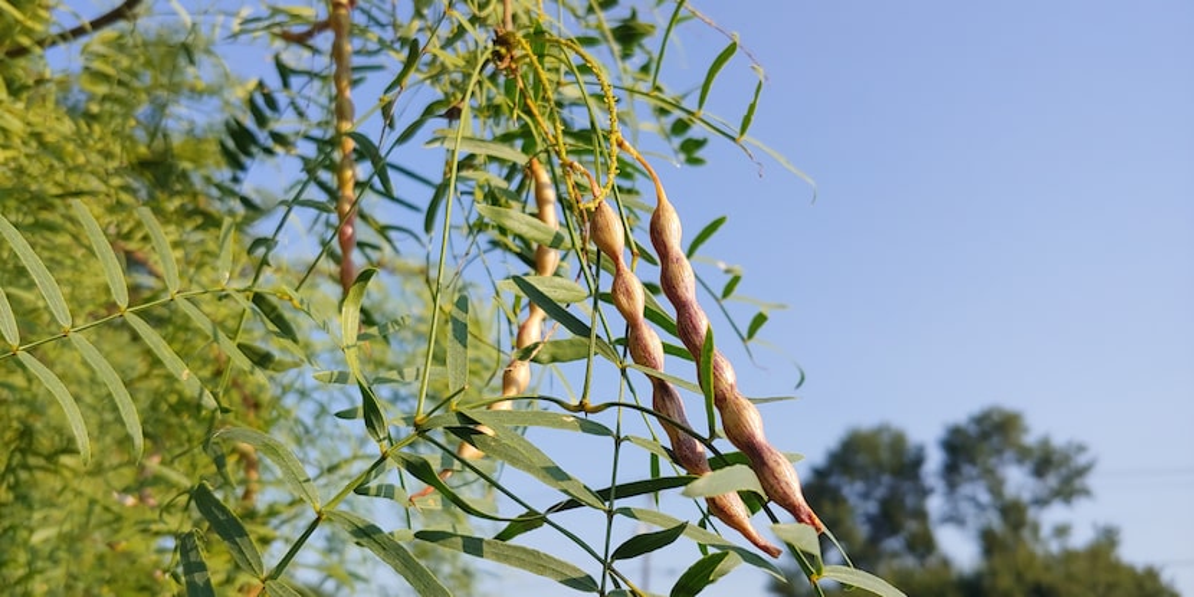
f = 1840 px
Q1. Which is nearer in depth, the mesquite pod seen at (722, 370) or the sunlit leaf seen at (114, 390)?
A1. The mesquite pod is nearer.

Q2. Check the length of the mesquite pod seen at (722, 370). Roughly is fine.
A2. Roughly 5 in at its longest.

